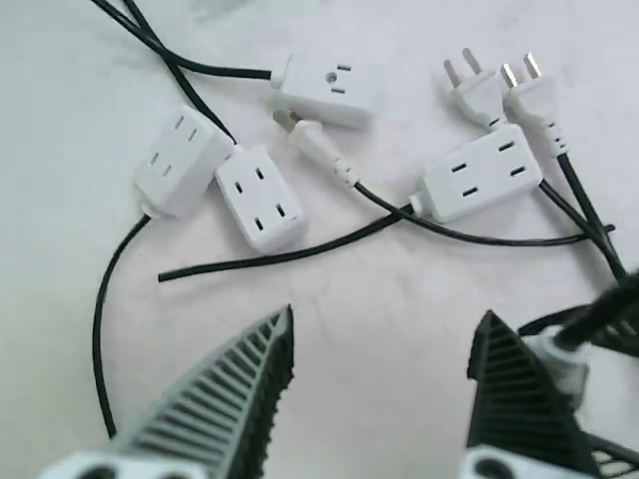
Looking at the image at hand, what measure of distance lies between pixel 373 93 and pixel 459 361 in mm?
132

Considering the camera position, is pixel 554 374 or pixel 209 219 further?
pixel 209 219

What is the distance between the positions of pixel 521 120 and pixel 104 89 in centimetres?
22.9

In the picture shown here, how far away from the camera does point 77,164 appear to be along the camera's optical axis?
0.840 feet

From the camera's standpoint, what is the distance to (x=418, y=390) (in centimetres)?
20.5

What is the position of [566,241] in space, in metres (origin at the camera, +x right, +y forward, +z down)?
(0.113, 0.206, 0.000)

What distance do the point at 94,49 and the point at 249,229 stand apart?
16.0 centimetres

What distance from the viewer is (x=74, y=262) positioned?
0.24 meters

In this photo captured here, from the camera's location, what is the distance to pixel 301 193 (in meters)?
0.23

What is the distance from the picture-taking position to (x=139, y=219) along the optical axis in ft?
0.80

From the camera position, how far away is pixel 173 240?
9.37 inches

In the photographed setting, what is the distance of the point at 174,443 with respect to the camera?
0.263ft

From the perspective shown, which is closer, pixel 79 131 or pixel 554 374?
pixel 554 374

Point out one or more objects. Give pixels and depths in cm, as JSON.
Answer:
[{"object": "three-hole socket", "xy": [330, 90], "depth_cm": 22.1}, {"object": "bare counter", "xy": [59, 80], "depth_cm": 27.0}, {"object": "wide socket block", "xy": [479, 172], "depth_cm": 20.0}]

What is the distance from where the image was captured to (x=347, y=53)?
0.24 metres

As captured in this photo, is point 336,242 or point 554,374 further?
point 336,242

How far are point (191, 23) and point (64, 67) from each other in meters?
0.08

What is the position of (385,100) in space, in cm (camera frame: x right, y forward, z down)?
(3.5, 23.6, -7.4)
